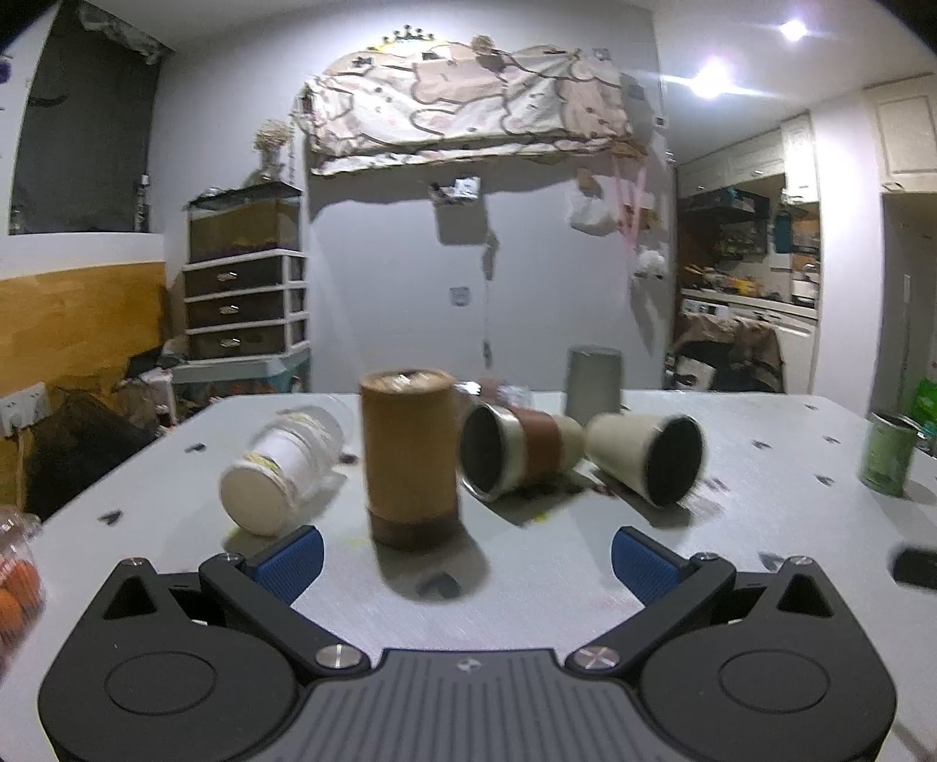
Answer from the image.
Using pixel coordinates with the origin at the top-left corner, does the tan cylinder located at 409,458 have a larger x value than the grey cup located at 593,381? no
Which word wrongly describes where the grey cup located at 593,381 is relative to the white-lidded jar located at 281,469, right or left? left
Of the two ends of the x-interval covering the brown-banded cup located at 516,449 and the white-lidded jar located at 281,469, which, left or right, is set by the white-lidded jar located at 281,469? left
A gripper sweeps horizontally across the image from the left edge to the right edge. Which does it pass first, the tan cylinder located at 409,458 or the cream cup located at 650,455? the tan cylinder
